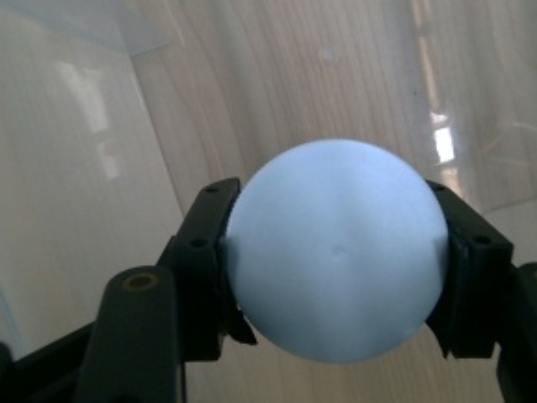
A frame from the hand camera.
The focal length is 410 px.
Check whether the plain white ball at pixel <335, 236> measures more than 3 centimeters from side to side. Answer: yep
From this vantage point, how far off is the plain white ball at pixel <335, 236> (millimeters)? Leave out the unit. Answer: 76
